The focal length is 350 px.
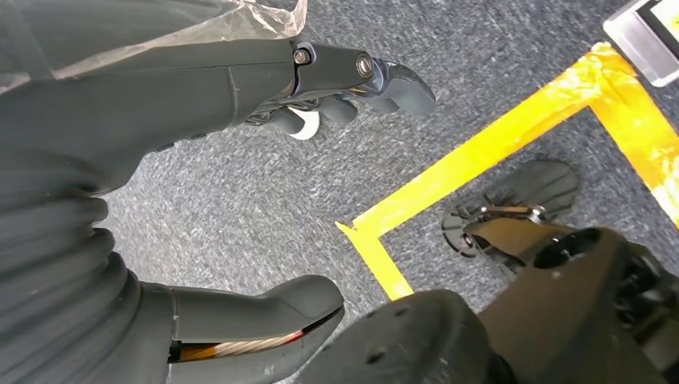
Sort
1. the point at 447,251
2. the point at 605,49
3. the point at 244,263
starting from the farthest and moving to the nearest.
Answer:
1. the point at 244,263
2. the point at 447,251
3. the point at 605,49

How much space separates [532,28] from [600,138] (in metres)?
0.197

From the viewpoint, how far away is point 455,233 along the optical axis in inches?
25.43

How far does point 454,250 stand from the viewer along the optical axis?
2.153ft

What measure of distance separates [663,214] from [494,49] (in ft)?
1.167

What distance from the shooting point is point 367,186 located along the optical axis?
0.725 metres

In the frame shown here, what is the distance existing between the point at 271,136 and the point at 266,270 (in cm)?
36.0

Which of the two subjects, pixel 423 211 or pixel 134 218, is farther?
pixel 134 218

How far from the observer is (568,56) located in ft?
1.686

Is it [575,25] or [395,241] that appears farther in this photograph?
[395,241]

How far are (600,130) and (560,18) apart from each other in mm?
178

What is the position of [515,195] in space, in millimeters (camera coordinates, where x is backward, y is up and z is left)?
(-575, 0, -290)

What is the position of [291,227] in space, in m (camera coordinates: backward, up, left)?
(-0.849, -0.079, 0.124)

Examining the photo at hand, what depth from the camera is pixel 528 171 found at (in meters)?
0.562

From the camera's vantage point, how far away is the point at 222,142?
0.889 m

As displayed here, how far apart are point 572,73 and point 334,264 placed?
58.7 centimetres

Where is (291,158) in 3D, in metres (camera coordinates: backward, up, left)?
(-0.801, 0.085, 0.118)

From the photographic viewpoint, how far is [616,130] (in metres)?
0.508

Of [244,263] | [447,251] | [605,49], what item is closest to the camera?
[605,49]

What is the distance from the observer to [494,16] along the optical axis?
1.793ft

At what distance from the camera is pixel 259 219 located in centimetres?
89.5

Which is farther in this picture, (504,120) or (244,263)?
(244,263)

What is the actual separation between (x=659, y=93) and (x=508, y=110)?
19.0cm
